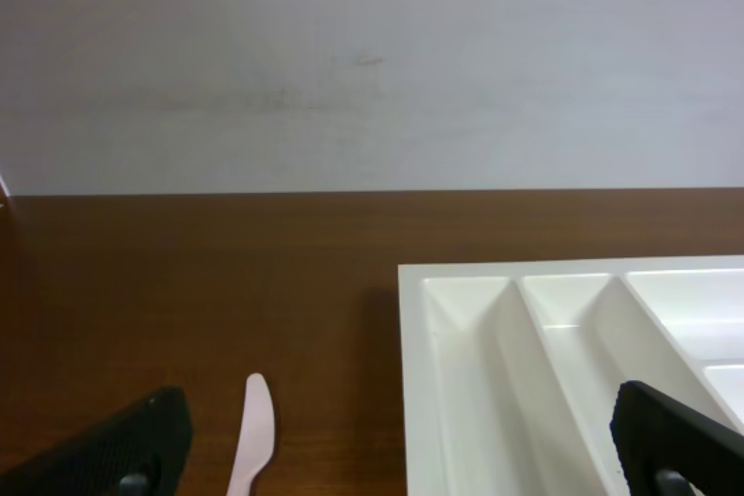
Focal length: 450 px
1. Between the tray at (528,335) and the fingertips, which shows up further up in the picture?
the tray at (528,335)
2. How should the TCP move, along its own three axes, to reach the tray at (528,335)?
right by 0.087 metres; down by 0.121 metres; forward by 0.186 metres
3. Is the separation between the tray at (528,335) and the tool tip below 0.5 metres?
yes
